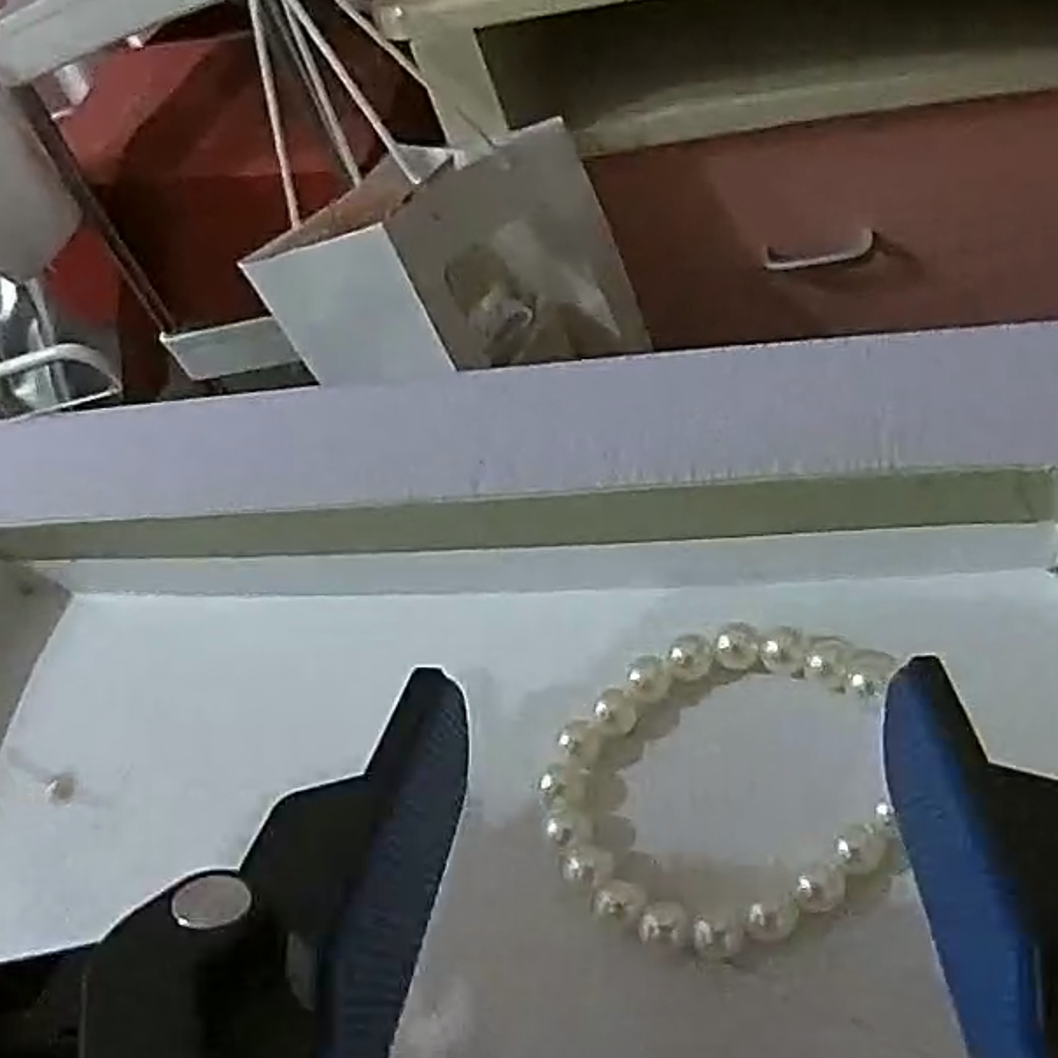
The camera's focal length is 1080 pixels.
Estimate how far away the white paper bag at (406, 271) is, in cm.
61.2
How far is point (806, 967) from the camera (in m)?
0.168
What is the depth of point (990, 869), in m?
0.081
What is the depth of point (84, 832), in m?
0.219
